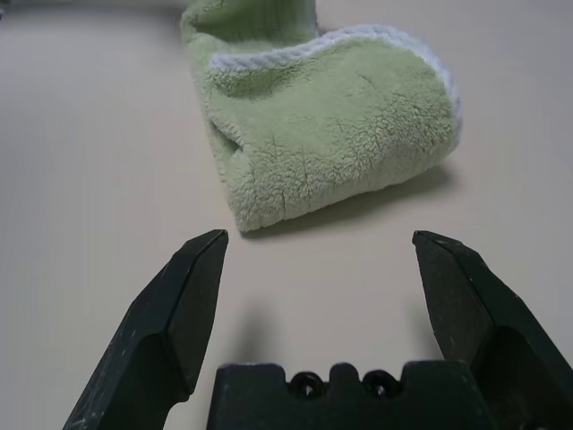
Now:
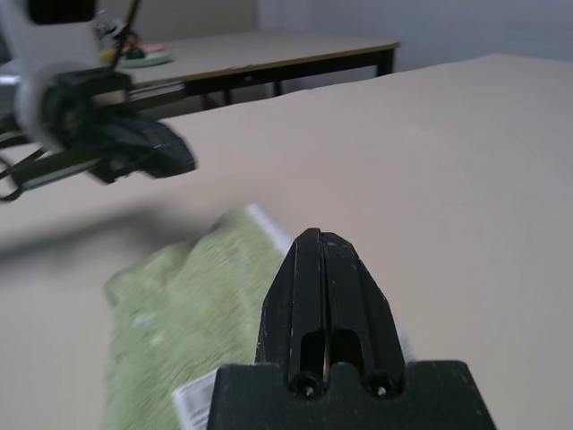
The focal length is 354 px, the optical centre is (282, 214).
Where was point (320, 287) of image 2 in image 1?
on the gripper
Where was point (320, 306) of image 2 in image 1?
on the gripper
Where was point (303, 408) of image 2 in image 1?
on the gripper
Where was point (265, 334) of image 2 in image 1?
on the gripper
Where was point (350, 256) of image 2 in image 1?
on the gripper
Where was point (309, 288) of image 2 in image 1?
on the gripper
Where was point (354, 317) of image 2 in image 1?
on the gripper
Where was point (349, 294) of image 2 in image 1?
on the gripper
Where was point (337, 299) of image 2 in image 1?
on the gripper
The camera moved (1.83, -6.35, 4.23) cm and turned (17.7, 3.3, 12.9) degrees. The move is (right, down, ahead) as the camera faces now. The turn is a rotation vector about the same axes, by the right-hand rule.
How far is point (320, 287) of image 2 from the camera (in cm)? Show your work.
In image 1: it moves with the camera, so can't triangulate
Depth ≈ 9.2 cm
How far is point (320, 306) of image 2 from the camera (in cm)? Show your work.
In image 1: it moves with the camera, so can't triangulate
Depth ≈ 8.5 cm
